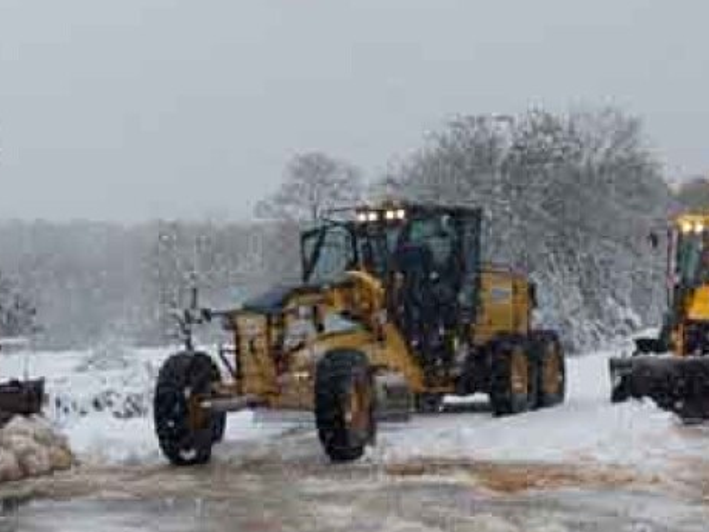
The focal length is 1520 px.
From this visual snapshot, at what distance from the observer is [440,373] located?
1846 centimetres

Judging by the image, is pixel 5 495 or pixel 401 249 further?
pixel 401 249

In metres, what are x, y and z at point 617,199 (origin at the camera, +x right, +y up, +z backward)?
(11.97, 3.01, -69.11)

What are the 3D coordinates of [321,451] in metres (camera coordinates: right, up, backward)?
(-0.38, -2.11, -17.25)

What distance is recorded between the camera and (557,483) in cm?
1352

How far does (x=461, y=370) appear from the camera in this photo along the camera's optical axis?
62.3 feet

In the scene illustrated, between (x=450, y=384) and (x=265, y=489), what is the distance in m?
5.42

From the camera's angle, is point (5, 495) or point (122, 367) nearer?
point (5, 495)

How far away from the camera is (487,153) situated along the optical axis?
66.1m

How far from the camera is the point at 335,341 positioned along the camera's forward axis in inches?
653

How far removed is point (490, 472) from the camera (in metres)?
14.5

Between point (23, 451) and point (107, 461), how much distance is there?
2.05m

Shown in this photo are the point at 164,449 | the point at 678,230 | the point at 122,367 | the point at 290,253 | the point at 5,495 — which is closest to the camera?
the point at 5,495

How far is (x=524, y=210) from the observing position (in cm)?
6498

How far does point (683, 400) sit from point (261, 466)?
17.7 ft

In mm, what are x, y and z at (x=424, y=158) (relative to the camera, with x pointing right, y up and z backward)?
(3253, 4995, -70401)

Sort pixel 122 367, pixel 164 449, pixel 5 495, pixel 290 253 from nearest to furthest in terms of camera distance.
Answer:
1. pixel 5 495
2. pixel 164 449
3. pixel 122 367
4. pixel 290 253

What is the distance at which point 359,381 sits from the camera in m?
15.7

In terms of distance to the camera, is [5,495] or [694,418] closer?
[5,495]

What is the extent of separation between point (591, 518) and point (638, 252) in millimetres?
60575

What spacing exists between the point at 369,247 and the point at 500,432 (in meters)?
2.64

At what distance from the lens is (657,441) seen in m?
16.2

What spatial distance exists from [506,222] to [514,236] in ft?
2.78
